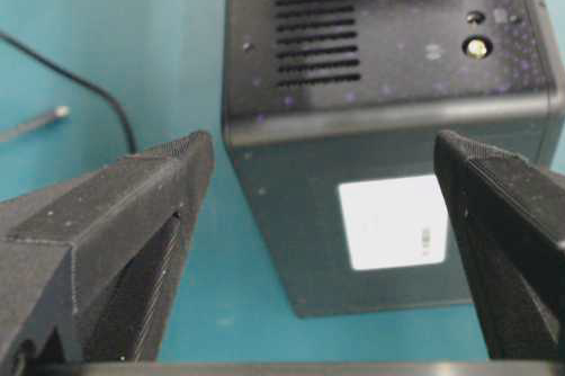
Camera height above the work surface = 39.5 cm
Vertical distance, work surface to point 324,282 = 5.9 cm
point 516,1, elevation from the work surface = 20.2 cm
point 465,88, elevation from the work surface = 20.0 cm
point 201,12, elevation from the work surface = 0.0 cm
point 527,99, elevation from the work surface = 19.8 cm
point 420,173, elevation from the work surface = 16.2 cm
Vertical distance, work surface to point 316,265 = 8.1 cm
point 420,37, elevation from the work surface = 20.1 cm
